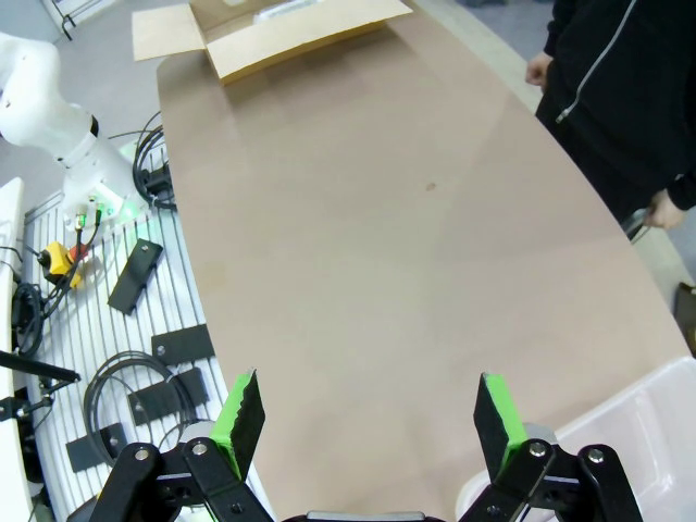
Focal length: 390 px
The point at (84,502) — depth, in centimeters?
The point at (84,502) sits about 51.8cm away.
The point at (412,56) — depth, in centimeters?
The point at (412,56) sits about 66.0cm away.
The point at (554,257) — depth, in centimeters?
The point at (554,257) sits about 48.6cm away.
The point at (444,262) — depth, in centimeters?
The point at (444,262) sits about 49.7cm away.
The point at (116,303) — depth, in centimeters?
The point at (116,303) sits about 66.0cm away.
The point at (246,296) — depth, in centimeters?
The point at (246,296) sits about 50.4cm away.
